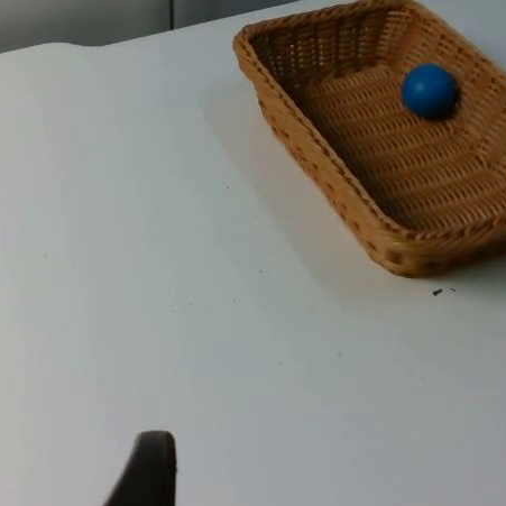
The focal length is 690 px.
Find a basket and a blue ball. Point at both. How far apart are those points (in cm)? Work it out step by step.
Basket: at (424, 191), depth ≈ 55.4 cm
Blue ball: at (430, 90), depth ≈ 58.5 cm
Difference across the image ≈ 9.1 cm
Depth difference = 58.5 - 55.4 = 3.1 cm
Straight-line distance = √(difference across the image² + depth difference²) = √(9.1² + 3.1²) = 9.6 cm
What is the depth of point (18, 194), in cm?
57.6
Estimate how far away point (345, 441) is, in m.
0.423
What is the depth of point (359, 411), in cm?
43.6
